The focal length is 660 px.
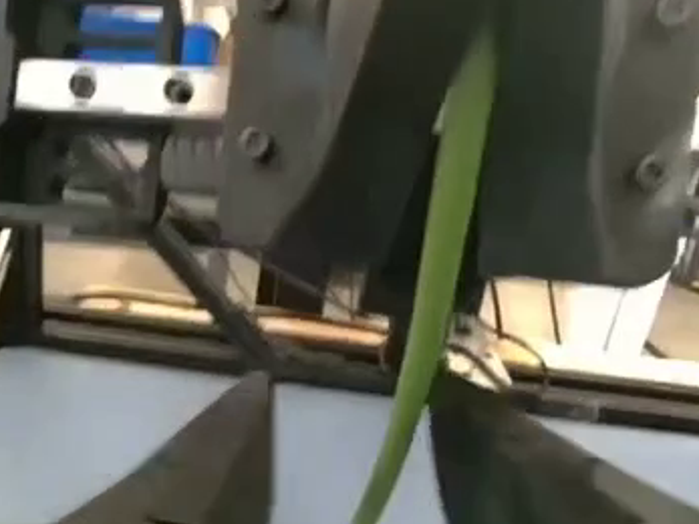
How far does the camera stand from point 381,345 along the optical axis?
24.91 inches

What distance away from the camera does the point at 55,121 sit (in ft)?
0.462

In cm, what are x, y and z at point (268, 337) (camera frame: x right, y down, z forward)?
(-7.3, 6.8, 58.5)

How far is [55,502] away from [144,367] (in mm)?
195

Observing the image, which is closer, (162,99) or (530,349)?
(162,99)

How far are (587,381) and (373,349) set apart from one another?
0.209m

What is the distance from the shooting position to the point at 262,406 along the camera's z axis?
0.295 feet

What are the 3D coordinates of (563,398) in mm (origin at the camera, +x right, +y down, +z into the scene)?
(192, 124, 605)

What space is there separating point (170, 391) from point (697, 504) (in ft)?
1.361

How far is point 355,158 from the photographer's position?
0.102 m

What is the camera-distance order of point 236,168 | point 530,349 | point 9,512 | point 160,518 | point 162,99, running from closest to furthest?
point 160,518
point 236,168
point 162,99
point 9,512
point 530,349

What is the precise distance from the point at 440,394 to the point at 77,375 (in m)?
0.506

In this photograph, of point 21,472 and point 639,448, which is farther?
point 639,448

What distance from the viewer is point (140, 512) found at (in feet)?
0.195

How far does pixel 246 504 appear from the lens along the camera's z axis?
0.077 metres

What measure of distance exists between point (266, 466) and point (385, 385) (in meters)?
0.500

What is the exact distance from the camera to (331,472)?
45.9 centimetres

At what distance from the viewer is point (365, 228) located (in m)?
0.109

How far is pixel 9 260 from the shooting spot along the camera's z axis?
1.801 ft

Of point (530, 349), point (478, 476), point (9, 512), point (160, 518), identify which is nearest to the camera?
point (160, 518)

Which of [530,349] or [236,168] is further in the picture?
[530,349]

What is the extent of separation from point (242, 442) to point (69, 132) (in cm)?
9.4

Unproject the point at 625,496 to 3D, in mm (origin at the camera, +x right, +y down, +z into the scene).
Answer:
(28, 24, 67)
